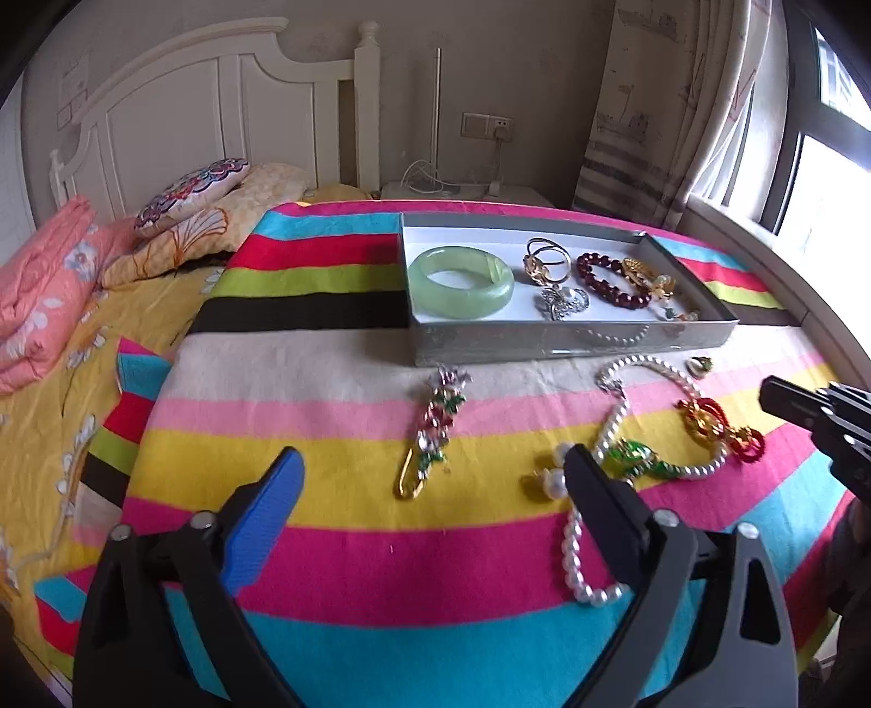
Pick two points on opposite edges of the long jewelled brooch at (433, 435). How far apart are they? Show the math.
Real size ≈ 1.7 cm
Opposite edges: (417, 429), (449, 441)
Size in pixels = sqrt((449 - 417)^2 + (441 - 429)^2) = 34 px
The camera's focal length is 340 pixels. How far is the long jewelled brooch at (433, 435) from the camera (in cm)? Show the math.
Distance = focal length * real size / size in pixels = 340 * 1.7 / 34 = 17.0 cm
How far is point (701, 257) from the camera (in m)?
0.40
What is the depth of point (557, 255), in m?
0.31
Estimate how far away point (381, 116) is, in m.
0.84
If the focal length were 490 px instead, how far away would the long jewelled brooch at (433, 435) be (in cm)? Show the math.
Distance = focal length * real size / size in pixels = 490 * 1.7 / 34 = 24.5 cm
